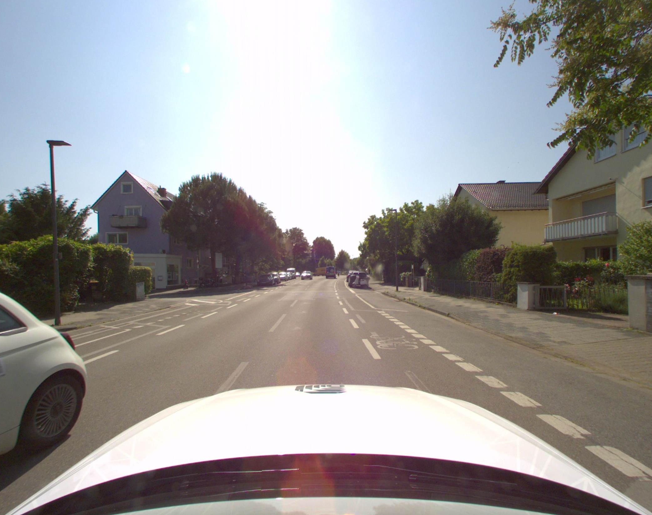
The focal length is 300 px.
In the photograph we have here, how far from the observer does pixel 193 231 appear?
28976 mm

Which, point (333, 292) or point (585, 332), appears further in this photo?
point (333, 292)

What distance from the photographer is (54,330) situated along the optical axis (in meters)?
2.72

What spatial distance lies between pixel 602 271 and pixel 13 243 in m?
28.3

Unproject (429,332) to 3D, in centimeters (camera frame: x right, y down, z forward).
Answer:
(250, 181, 742)

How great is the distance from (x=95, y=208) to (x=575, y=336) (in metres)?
41.4

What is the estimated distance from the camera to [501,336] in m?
7.50

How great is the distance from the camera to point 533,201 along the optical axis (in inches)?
1096

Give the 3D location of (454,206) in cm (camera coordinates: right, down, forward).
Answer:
(814, -314, 1977)

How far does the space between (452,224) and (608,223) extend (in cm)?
720

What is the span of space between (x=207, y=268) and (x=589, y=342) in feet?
144

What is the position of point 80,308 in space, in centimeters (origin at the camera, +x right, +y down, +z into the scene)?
(-269, 56, 319)

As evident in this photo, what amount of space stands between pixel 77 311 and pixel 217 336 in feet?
12.5

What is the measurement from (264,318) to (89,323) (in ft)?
21.4

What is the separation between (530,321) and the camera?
28.9 feet

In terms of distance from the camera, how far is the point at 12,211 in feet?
57.2

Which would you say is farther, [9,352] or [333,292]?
[333,292]

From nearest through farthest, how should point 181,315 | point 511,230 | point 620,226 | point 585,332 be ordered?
1. point 585,332
2. point 181,315
3. point 620,226
4. point 511,230

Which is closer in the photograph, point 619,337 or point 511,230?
point 619,337

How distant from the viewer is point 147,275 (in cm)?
1816

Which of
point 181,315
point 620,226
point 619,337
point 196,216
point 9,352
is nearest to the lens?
point 9,352

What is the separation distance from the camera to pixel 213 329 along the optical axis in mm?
7868

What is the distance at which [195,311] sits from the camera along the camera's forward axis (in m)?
11.6
